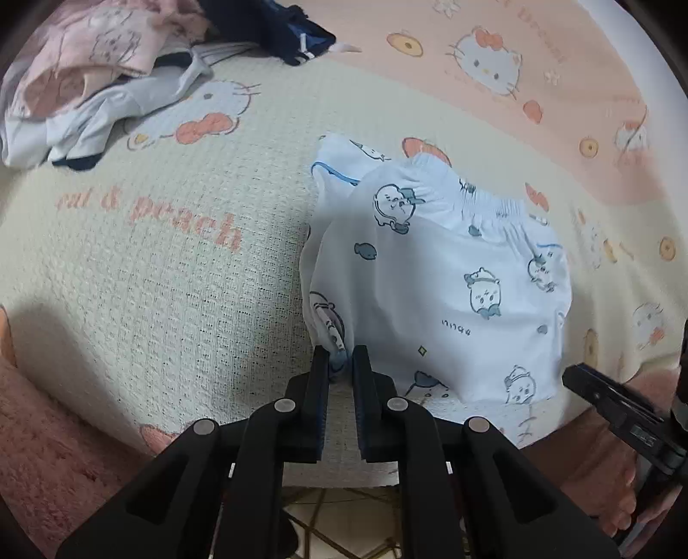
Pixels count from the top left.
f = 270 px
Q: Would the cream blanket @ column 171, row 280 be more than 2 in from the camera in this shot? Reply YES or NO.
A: YES
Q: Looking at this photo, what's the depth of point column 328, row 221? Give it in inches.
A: 6.1 in
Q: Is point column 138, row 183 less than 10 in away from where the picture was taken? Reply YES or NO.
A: YES
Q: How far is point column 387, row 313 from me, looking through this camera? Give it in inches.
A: 5.2 in
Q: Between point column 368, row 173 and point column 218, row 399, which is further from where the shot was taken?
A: Point column 368, row 173
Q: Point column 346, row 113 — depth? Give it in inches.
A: 8.1 in
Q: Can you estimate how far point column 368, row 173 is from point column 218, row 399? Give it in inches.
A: 6.3 in
